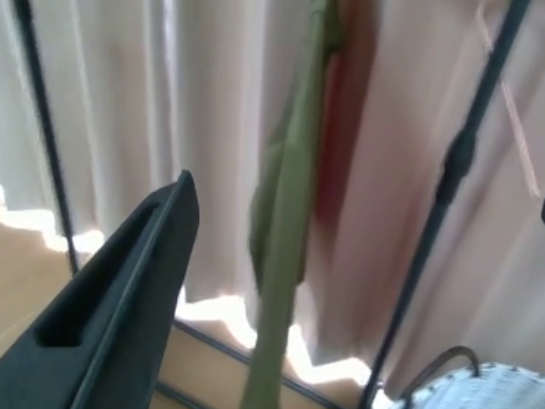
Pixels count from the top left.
Of the surface at (220, 8) and the surface at (144, 361), the one nearer the lens is the surface at (144, 361).
The surface at (53, 46) sits 1026 mm from the camera.
The real-world distance between the surface at (144, 361) and the surface at (220, 8) is approximately 779 mm.
The camera depth at the surface at (467, 392) is 737 mm.
Checking the surface at (362, 104) against the surface at (294, 158), the farther from the camera turns out to be the surface at (362, 104).
The distance from the camera to the surface at (95, 198) is 1297 mm.
